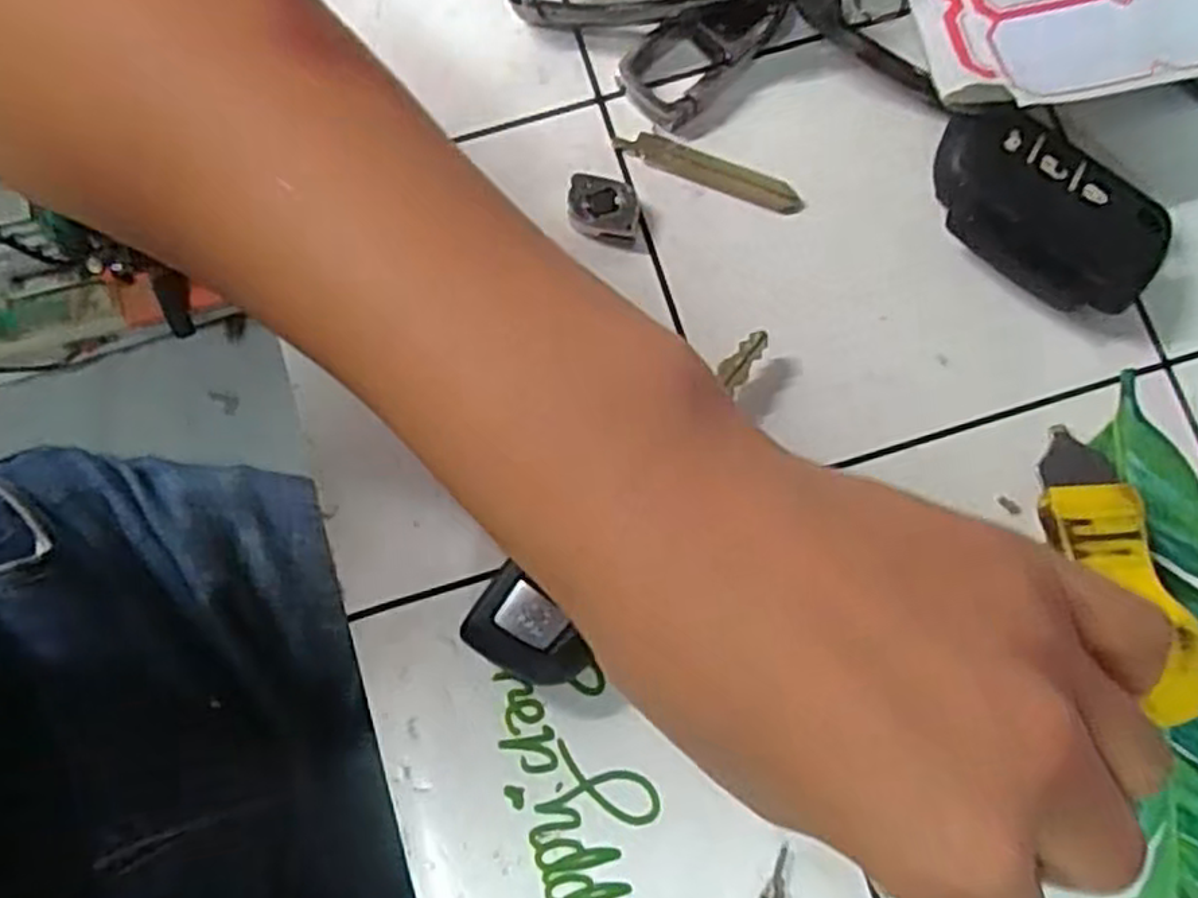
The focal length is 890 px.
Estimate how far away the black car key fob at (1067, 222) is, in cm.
23.3
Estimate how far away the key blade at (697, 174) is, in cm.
24.7
